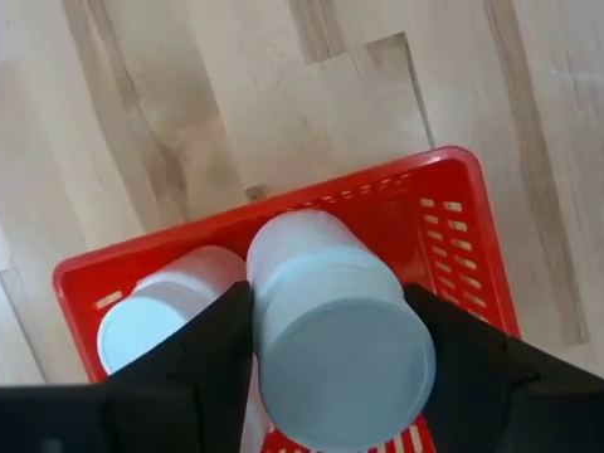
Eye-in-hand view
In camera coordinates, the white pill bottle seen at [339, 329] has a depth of 3.0 inches.
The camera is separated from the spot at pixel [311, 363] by 3.1 inches.
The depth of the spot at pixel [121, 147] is 7.8 inches.
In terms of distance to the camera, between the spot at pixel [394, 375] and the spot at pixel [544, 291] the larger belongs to the spot at pixel [544, 291].
